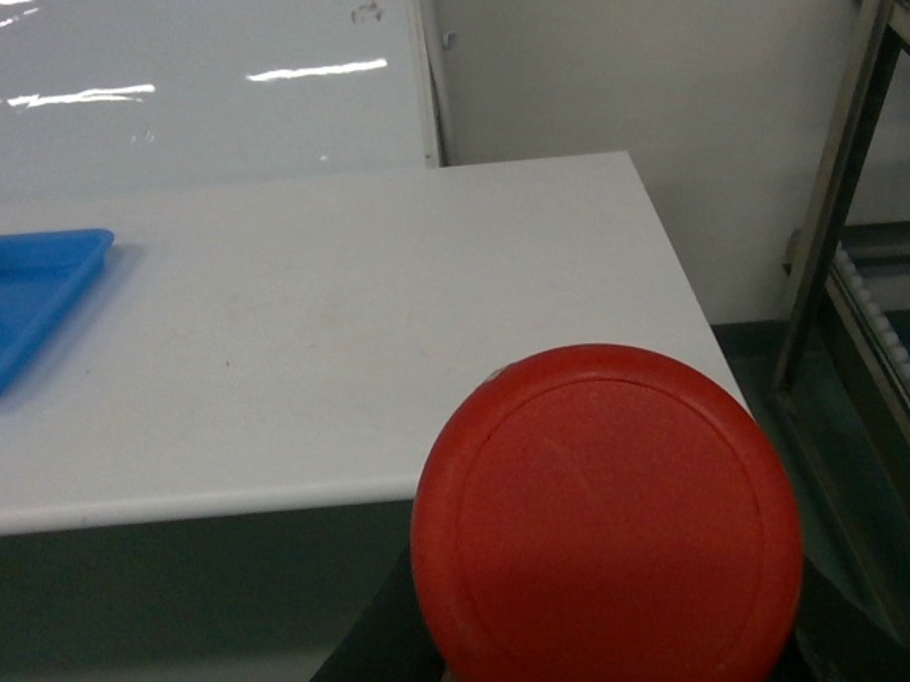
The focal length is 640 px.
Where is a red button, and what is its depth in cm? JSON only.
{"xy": [605, 516], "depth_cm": 6.6}
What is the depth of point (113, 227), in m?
0.761
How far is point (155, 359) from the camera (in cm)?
57.0
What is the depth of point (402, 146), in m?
0.836
